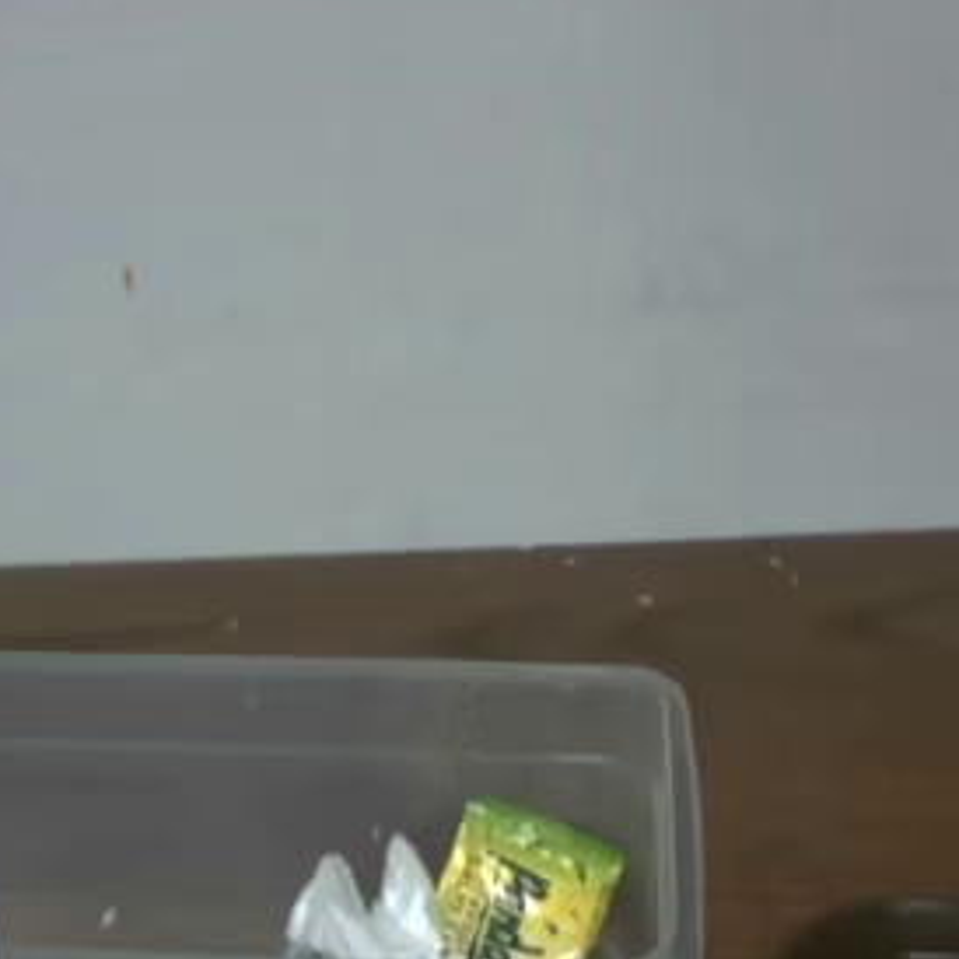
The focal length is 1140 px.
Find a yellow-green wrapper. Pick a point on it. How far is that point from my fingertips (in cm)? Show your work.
Where the fingertips would meet: at (514, 904), depth ≈ 9.5 cm
Yellow-green wrapper: at (530, 880), depth ≈ 38.2 cm
Ahead = object depth - fingertip depth = 38.2 - 9.5 = 28.7 cm
Right of the fingertips ≈ 0.2 cm
Down from the fingertips ≈ 9.4 cm
Total distance = sqrt(ahead^2 + right^2 + down^2) = sqrt(28.7^2 + 0.2^2 + 9.4^2) = 30.2 cm
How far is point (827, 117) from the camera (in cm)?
57.2
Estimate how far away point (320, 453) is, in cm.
64.6
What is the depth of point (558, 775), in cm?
38.0
